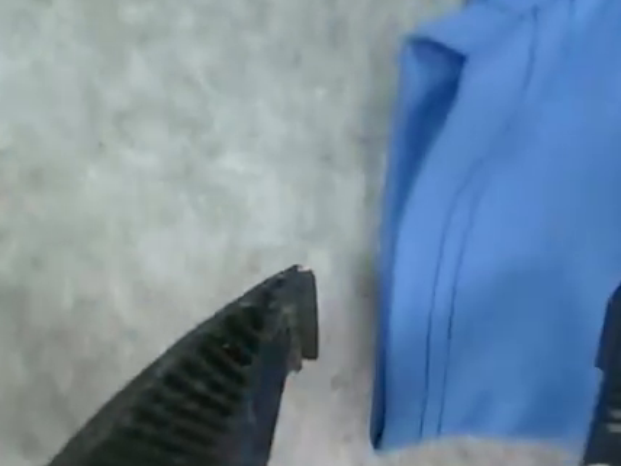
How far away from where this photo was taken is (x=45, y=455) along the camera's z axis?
19.2cm

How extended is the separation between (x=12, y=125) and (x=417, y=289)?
0.306 ft

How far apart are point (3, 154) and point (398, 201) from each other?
8.4cm

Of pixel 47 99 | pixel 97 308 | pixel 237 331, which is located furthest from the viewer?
pixel 97 308

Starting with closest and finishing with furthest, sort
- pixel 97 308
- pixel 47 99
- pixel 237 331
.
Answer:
pixel 237 331, pixel 47 99, pixel 97 308

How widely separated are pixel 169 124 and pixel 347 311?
0.06m

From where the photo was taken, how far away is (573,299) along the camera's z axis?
0.14 metres

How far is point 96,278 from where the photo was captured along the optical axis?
0.16 meters

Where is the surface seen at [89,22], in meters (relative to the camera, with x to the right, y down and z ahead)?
(-0.042, -0.040, 0.128)

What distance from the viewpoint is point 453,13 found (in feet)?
0.40

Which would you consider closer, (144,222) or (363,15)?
(363,15)

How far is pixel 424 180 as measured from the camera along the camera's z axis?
13.5 cm

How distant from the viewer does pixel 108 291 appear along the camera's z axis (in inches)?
6.32

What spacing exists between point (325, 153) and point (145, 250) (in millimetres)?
48

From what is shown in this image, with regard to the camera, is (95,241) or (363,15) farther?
(95,241)

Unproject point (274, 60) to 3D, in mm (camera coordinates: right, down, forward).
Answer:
(-7, -34, 129)

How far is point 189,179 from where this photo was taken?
14.4cm

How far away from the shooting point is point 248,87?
132mm

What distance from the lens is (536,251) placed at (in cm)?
14.1

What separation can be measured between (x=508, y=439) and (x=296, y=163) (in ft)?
0.30

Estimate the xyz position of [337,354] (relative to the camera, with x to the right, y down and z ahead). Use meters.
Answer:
(0.007, 0.030, 0.167)

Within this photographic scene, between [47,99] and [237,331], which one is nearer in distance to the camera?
[237,331]

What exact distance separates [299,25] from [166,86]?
0.098 ft
